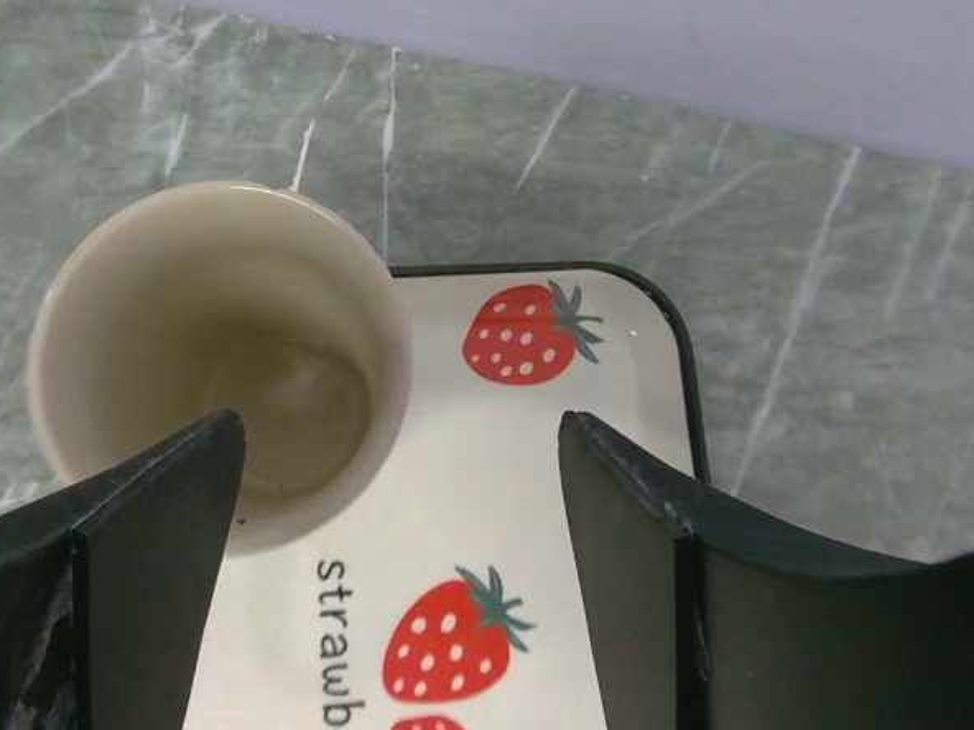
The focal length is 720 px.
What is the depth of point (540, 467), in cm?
31.3
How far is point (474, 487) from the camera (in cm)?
30.9
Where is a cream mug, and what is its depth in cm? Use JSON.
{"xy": [222, 304], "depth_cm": 23.7}
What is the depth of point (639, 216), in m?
0.346
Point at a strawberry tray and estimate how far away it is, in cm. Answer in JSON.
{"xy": [397, 627], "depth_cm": 29.5}
